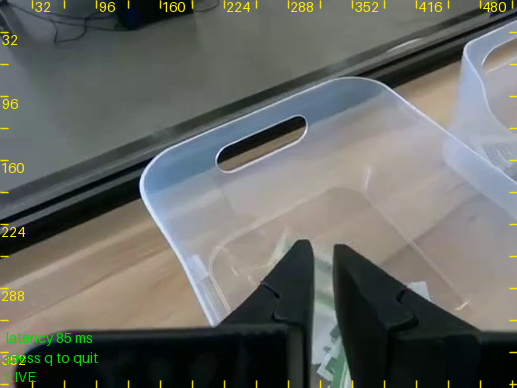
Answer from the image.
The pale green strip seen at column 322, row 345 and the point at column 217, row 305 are 65 mm apart.
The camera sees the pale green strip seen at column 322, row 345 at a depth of 174 mm.
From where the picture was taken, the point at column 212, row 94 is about 1819 mm away.
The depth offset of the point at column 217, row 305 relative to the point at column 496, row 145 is -38 mm.
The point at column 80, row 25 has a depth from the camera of 2444 mm.
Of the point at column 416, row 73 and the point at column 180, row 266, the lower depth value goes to the point at column 180, row 266.
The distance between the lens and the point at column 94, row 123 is 1785 mm.
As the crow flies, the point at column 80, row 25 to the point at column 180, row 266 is 2749 mm.
